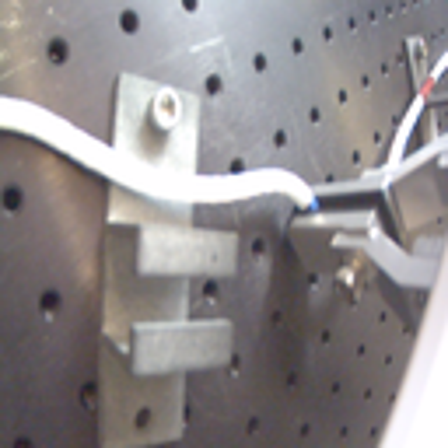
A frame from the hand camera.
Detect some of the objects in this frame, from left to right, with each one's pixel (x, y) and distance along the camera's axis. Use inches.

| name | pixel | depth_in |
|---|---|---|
| white cable | [19, 117] | 3.3 |
| metal bracket | [152, 250] | 3.3 |
| metal bolt | [166, 106] | 4.3 |
| metal bracket | [414, 47] | 8.6 |

